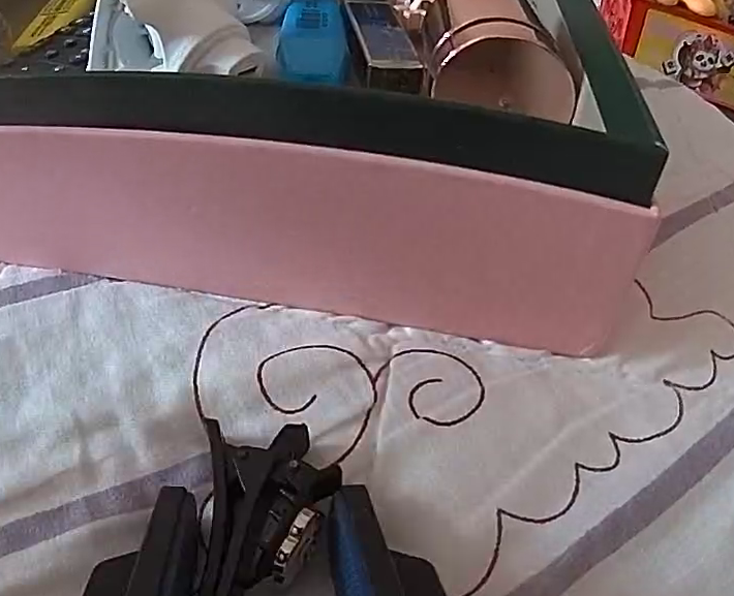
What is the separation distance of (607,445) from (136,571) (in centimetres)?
10.0

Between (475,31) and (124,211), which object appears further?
(475,31)

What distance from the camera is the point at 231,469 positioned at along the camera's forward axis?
0.116m

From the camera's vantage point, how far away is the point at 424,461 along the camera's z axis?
12.6 centimetres

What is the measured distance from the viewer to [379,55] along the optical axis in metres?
0.214

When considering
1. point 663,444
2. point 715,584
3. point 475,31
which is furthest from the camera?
point 475,31

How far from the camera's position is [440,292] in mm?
143

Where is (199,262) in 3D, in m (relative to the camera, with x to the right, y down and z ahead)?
(-0.039, -0.009, 0.147)

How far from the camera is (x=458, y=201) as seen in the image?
126 millimetres

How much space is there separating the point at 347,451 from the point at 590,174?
0.241ft

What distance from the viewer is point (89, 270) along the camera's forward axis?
0.505 ft

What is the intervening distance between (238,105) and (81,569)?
0.094 meters

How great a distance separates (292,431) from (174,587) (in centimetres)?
4.8

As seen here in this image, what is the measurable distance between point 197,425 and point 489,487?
6.1 cm

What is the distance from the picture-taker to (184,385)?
0.134m

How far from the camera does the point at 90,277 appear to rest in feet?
0.508

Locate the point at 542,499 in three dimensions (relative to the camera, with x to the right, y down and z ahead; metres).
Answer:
(0.036, 0.040, 0.121)

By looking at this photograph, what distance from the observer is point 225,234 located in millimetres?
140

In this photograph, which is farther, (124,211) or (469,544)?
(124,211)

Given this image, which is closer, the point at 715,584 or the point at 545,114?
the point at 715,584

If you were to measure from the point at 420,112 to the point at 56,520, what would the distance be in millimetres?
105

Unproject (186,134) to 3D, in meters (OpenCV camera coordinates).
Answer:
(-0.036, -0.034, 0.123)

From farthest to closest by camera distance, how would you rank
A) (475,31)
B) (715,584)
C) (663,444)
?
1. (475,31)
2. (663,444)
3. (715,584)
